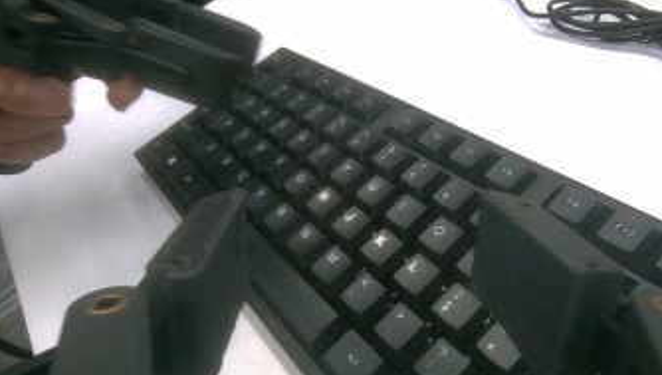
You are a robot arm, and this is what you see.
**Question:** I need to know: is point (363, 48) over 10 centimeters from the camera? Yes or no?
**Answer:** yes

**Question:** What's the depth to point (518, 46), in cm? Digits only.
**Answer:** 27.3

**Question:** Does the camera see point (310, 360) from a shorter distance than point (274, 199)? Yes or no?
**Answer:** yes

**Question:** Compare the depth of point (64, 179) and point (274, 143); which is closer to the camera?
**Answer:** point (274, 143)

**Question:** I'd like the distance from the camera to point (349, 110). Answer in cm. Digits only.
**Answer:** 23.9

